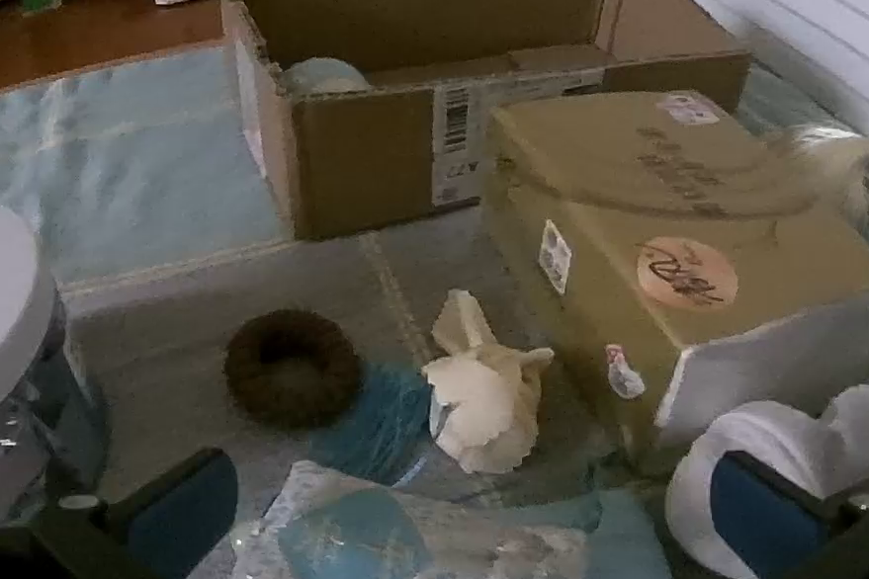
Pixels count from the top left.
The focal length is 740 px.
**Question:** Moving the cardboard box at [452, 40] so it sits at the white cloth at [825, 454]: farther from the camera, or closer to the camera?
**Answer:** closer

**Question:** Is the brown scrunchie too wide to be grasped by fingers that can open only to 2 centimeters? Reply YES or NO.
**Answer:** YES

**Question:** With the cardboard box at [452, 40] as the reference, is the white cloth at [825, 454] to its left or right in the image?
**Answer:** right

